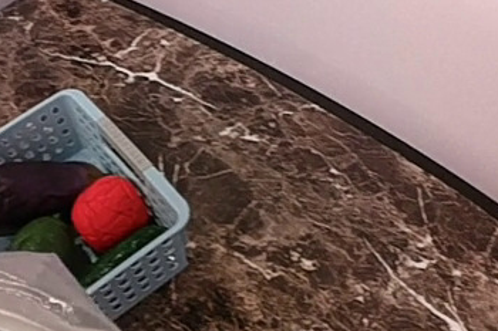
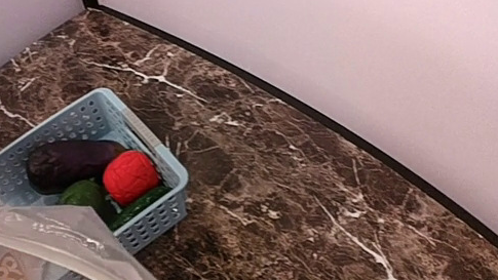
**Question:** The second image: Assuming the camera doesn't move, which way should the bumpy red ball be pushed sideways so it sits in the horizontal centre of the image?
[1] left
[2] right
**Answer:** 2

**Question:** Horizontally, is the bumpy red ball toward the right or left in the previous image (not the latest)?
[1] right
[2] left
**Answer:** 2

